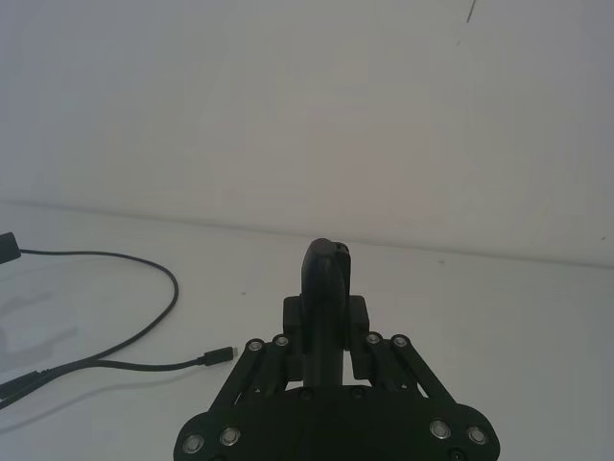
**Question:** the depth at point (287, 331) (centimetres)?
**Answer:** 15.3 cm

**Question:** Who is nearer to the camera, point (508, 338) or point (228, 445)?
**Answer:** point (228, 445)

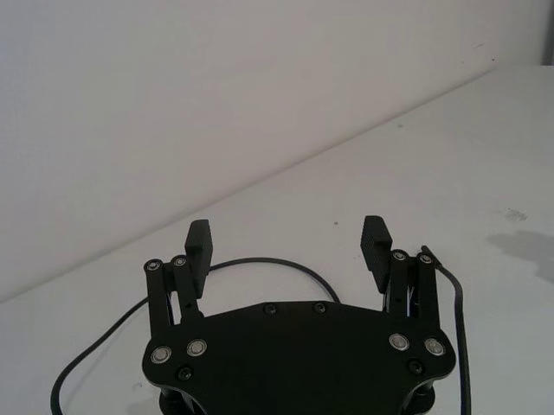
**Question:** the depth at point (46, 224) (centimetres)?
**Answer:** 36.6 cm

**Question:** Who is nearer to the camera, point (530, 118) or point (396, 352)?
**Answer:** point (396, 352)

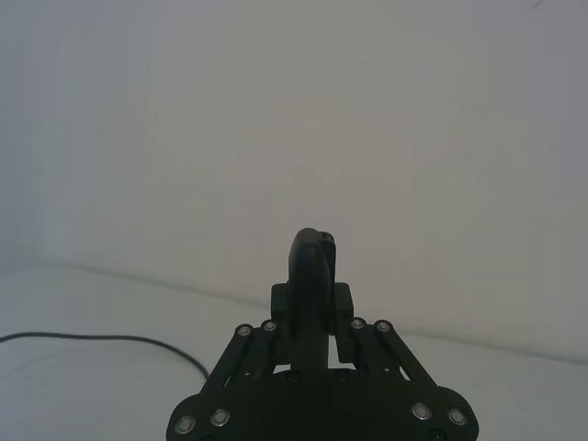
**Question:** the depth at point (577, 246) (centimetres)?
**Answer:** 37.4 cm

**Question:** Who is nearer to the camera, point (350, 257) or point (440, 47)?
**Answer:** point (440, 47)

